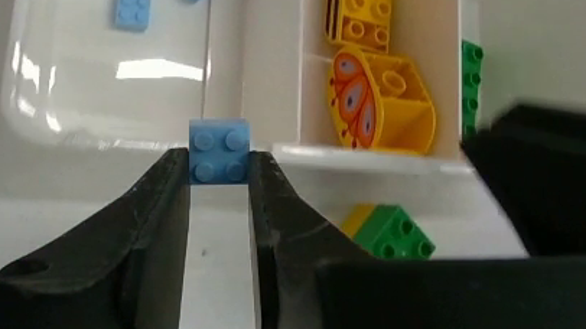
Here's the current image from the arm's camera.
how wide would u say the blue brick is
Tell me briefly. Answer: The blue brick is approximately 15 mm in width.
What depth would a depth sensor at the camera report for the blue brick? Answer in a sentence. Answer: The distance from the camera to the blue brick comes out to 145 mm.
